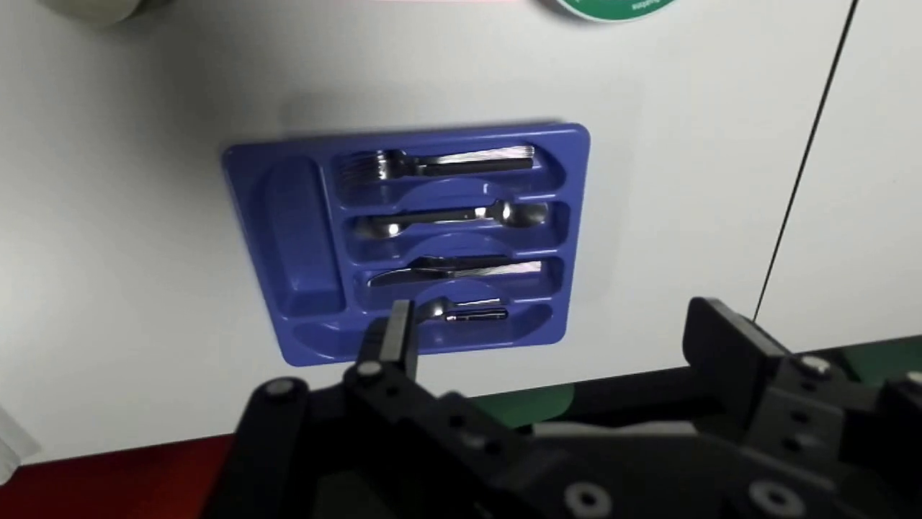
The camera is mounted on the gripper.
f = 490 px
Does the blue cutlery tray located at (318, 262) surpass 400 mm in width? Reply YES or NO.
NO

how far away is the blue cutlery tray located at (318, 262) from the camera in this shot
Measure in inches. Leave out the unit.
21.9

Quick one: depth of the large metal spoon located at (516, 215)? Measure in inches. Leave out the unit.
21.4

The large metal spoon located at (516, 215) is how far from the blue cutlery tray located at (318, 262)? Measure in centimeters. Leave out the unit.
22.8

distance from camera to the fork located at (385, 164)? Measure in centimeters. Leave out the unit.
49.9

